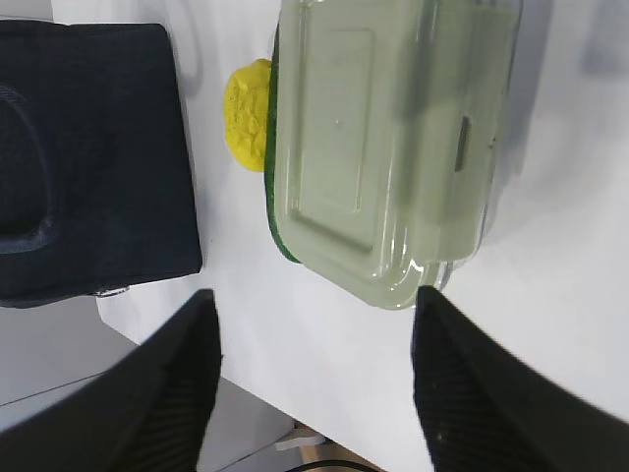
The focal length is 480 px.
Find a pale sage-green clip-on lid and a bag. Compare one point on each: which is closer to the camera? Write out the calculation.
Pale sage-green clip-on lid: pixel (391, 97), depth ~ 16.9 cm
Bag: pixel (96, 196), depth ~ 39.6 cm
Comparison: 16.9 < 39.6
Closer to the camera: pale sage-green clip-on lid
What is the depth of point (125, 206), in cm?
41.2
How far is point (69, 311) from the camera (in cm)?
116.4
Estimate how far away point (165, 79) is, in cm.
43.8
